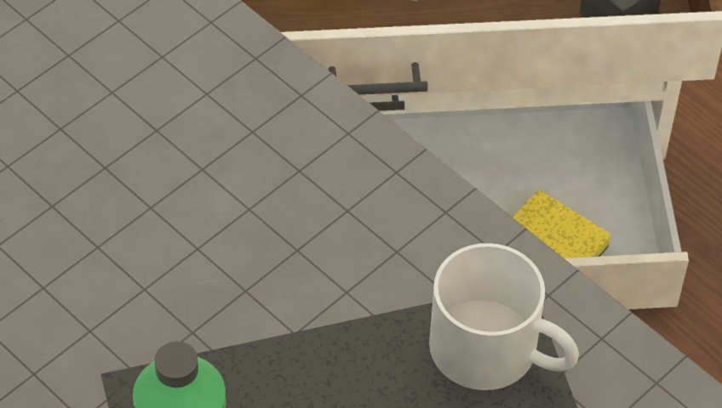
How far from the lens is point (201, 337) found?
1699mm

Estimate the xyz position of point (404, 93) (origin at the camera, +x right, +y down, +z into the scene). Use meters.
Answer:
(0.047, -0.118, 2.320)

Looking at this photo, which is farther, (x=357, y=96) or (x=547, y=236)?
(x=547, y=236)

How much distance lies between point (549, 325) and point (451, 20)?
809mm

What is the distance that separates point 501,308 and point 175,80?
13.92 inches

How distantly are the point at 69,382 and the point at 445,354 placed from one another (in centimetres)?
28.9

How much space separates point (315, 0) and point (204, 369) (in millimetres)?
923

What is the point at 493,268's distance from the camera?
1.68 metres

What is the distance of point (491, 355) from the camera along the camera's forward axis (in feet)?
5.37

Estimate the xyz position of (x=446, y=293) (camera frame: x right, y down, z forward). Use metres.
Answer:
(0.066, 0.069, 1.688)

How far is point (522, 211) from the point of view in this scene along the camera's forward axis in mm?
2642

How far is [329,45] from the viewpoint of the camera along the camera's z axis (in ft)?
7.37

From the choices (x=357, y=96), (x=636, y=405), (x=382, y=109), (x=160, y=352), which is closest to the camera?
(x=160, y=352)

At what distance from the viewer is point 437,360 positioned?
5.515 feet

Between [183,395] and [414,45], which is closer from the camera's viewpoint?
[183,395]

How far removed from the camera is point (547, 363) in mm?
1663

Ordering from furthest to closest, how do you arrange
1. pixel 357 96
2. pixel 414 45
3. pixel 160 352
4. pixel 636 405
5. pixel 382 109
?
pixel 382 109, pixel 414 45, pixel 357 96, pixel 636 405, pixel 160 352

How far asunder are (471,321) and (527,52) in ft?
2.08

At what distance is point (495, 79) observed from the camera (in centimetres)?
231.3

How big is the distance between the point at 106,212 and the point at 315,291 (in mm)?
185

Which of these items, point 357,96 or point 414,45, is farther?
point 414,45

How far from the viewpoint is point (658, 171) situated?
8.587 ft

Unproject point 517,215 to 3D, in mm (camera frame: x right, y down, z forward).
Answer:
(189, 14, 2638)
